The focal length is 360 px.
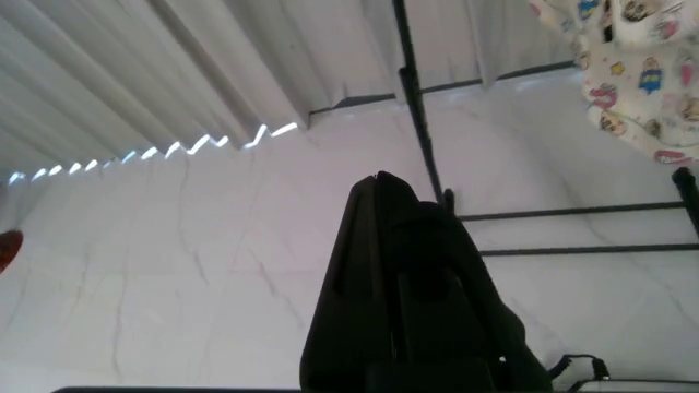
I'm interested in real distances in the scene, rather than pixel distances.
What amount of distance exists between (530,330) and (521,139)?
73.9cm

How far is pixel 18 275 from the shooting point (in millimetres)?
1963

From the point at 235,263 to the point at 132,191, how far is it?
0.944m

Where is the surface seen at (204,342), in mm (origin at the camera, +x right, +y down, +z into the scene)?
(-548, 553, 1362)

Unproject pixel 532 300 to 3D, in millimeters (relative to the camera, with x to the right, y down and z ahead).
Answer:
(568, 312, 1081)

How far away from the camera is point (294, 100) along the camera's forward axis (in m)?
1.738

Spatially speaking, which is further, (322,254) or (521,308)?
(322,254)

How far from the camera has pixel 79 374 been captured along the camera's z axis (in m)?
1.482

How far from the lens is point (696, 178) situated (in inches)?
43.56

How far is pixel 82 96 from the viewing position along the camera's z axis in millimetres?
1826

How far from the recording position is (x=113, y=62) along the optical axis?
1654 mm

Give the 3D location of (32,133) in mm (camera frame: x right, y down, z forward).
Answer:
(-1890, -393, 2108)

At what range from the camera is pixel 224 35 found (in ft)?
4.859

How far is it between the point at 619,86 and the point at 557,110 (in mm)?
858

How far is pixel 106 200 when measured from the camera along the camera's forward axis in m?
2.051

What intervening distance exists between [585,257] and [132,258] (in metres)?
1.914

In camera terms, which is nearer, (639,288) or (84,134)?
(639,288)

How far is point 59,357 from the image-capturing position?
61.67 inches

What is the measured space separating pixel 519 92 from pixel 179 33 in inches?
57.88

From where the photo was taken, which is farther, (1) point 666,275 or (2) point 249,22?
(2) point 249,22

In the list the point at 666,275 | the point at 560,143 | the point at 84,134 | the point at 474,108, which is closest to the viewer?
the point at 666,275

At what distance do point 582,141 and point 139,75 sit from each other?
1955 millimetres

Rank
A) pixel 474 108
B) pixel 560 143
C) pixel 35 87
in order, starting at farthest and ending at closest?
1. pixel 35 87
2. pixel 474 108
3. pixel 560 143
